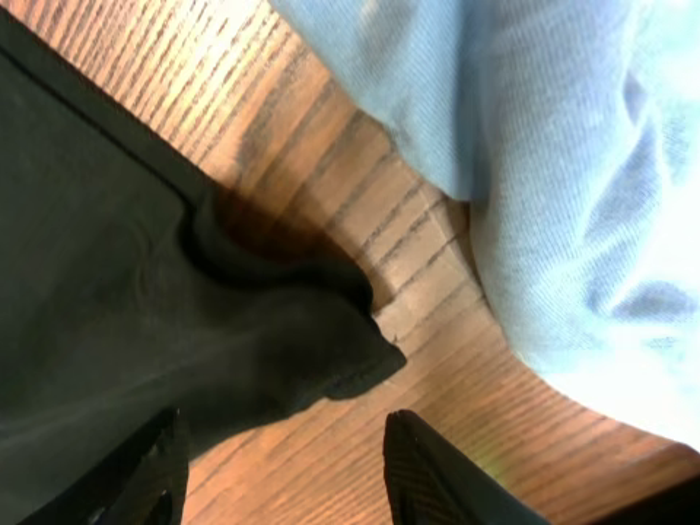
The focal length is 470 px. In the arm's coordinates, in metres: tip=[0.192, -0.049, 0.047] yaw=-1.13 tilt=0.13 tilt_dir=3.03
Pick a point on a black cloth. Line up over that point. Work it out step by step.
Black cloth: pixel (50, 306)
Where the gripper would land: (297, 285)
Gap right in the picture ≈ -0.083 m
Gap up in the picture ≈ -0.015 m
Picture right, in the arm's axes = (cos(yaw), sin(yaw)) = (cos(-1.13), sin(-1.13)) = (0.427, -0.904)
Picture up, in the arm's axes = (-sin(yaw), cos(yaw)) = (0.904, 0.427)
Move = gap right · picture right + gap up · picture up = -0.083 · (0.427, -0.904) + (-0.015) · (0.904, 0.427) = (-0.049, 0.069) m
New position = tip + move = (0.192, -0.049) + (-0.049, 0.069) = (0.143, 0.020) m
Length of the move = √((-0.049)² + 0.069²) = 0.085 m
Lined up before the move (within 0.02 m)? 0.085 ≥ 0.02, so no
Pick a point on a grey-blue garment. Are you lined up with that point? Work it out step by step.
Grey-blue garment: pixel (566, 107)
Where the gripper would land: (297, 285)
Gap right in the picture ≈ 0.046 m
Gap up in the picture ≈ 0.060 m
Picture right, in the arm's axes = (cos(yaw), sin(yaw)) = (cos(-1.13), sin(-1.13)) = (0.427, -0.904)
Picture up, in the arm's axes = (-sin(yaw), cos(yaw)) = (0.904, 0.427)
Move = gap right · picture right + gap up · picture up = 0.046 · (0.427, -0.904) + 0.060 · (0.904, 0.427) = (0.074, -0.016) m
New position = tip + move = (0.192, -0.049) + (0.074, -0.016) = (0.266, -0.065) m
Length of the move = √(0.074² + (-0.016)²) = 0.076 m
Lined up (within 0.02 m)? 0.076 ≥ 0.02, so no
